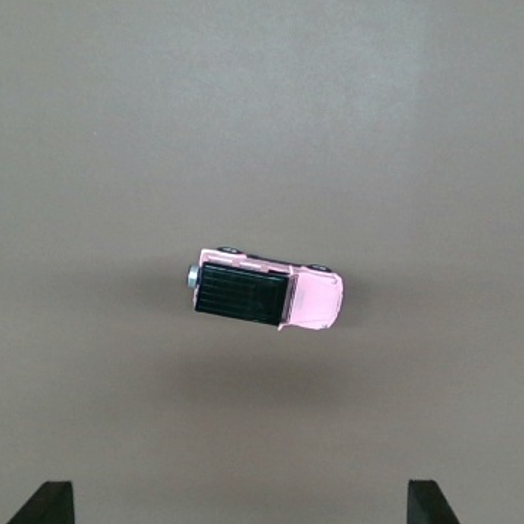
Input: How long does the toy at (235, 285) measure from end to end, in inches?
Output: End to end, the toy at (235, 285) spans about 5.1in.
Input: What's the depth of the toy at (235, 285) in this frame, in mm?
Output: The z-distance from the camera to the toy at (235, 285) is 456mm.
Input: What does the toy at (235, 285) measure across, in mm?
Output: The width across the toy at (235, 285) works out to 52mm.
